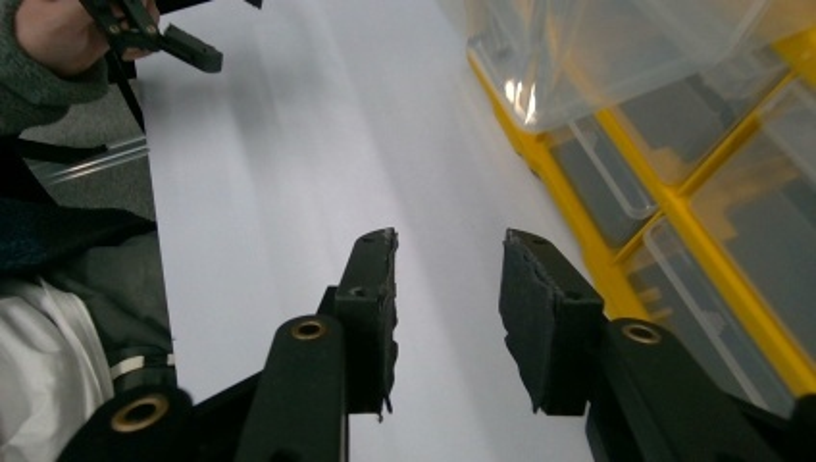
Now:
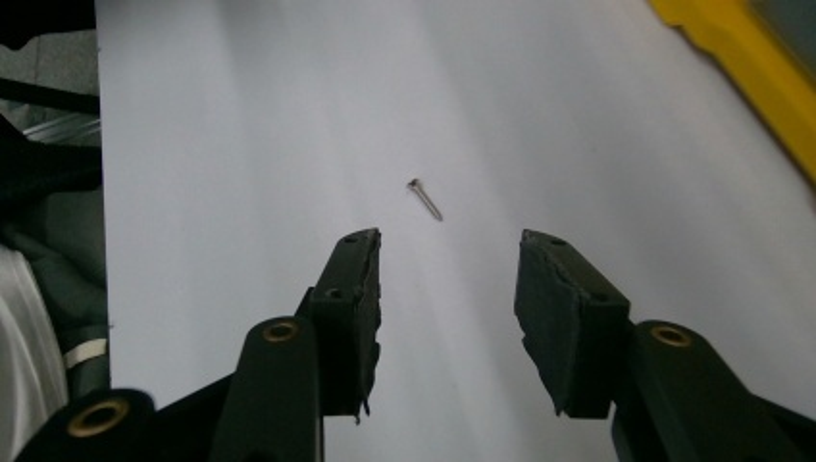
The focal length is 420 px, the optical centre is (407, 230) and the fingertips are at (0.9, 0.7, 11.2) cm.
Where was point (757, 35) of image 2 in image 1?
[554, 169]
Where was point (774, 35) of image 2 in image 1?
[561, 170]
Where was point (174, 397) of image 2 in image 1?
[208, 393]
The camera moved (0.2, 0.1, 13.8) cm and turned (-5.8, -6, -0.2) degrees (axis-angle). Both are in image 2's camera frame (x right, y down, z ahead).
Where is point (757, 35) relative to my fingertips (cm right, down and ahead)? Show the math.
Match in image 1: (554, 169)
Lens distortion: small
Corrected for the turn = (554, 169) rotated by (5.8, 6, 0.2) degrees = (609, 122)
Disparity in x = 609 - 757 = -148 px
Pixels from centre = 609 - 407 = 202 px
Depth = (focal length * move right - pixels from centre * move ahead) / disparity = (420 * 0.2 - 202 * 13.8) / (-148) = (84 - 2787.6) / (-148) = -2703.6 / (-148) = 18.3 cm
Right of the camera: about 15.4 cm
Down from the camera: about -8.6 cm
Offset = (right, down, depth) - fingertips = (15.4, -8.6, 18.3) - (0.9, 0.7, 11.2) = (14.5, -9.3, 7.1) cm
If I closed now, would that point be between the fingertips? no
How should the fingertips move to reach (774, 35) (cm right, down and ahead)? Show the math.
Match in image 1: (561, 170)
Lens distortion: small
Corrected for the turn = (561, 170) rotated by (5.8, 6, 0.2) degrees = (617, 123)
Disparity in x = 617 - 774 = -157 px
Pixels from centre = 617 - 407 = 210 px
Depth = (focal length * move right - pixels from centre * move ahead) / disparity = (420 * 0.2 - 210 * 13.8) / (-157) = (84 - 2898) / (-157) = -2814 / (-157) = 17.9 cm
Right of the camera: about 15.8 cm
Down from the camera: about -8.4 cm
Offset = (right, down, depth) - fingertips = (15.8, -8.4, 17.9) - (0.9, 0.7, 11.2) = (14.9, -9.1, 6.7) cm
If I closed now, would that point be between the fingertips? no
